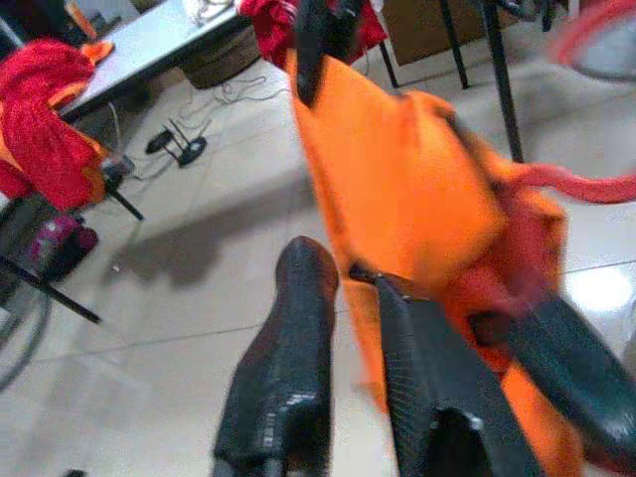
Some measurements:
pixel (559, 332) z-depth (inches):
7
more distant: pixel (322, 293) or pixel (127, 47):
pixel (127, 47)
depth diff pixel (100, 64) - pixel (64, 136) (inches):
7
